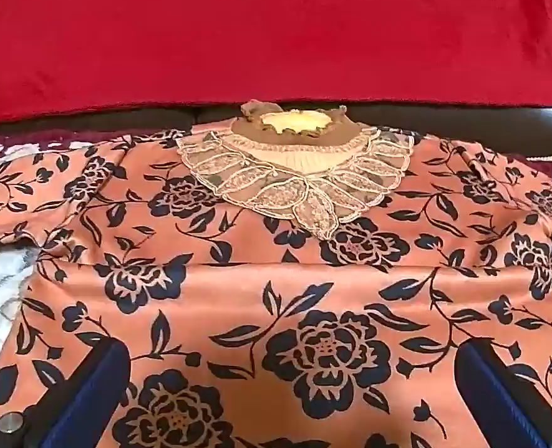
**Question:** Tell me how much more distant the spot at (165, 126) is than the spot at (551, 310). [cm]
**Answer:** 30.6 cm.

**Question:** Camera distance of the spot at (252, 181)? [cm]
**Answer:** 36.4 cm.

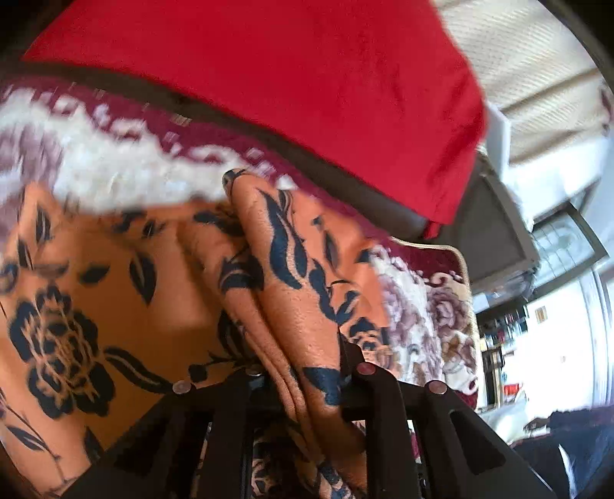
**Question:** Tell me how much more distant the spot at (460, 224) is than the spot at (456, 278). [cm]
**Answer:** 26.3 cm.

**Question:** Camera distance of the spot at (459, 149)? [cm]
**Answer:** 46.8 cm.

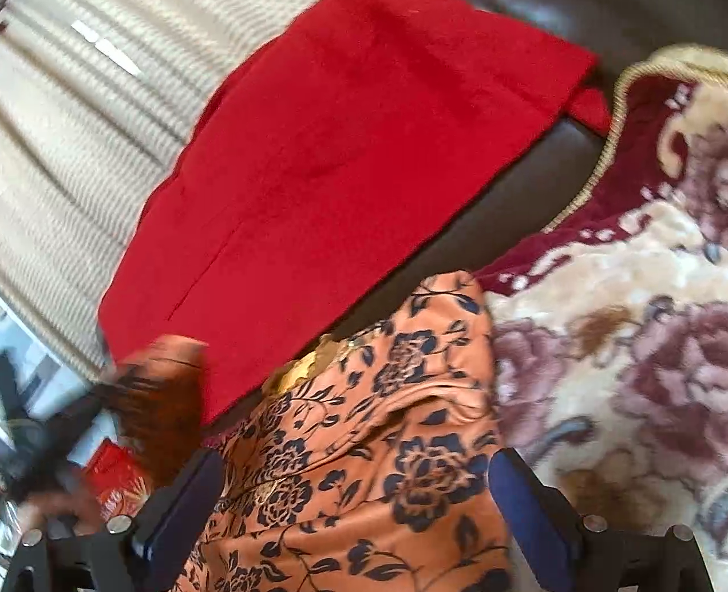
**Question:** Tell me how much more distant the spot at (127, 312) is than the spot at (170, 542). [cm]
**Answer:** 75.0 cm.

**Question:** Camera distance of the spot at (206, 248)? [cm]
**Answer:** 64.7 cm.

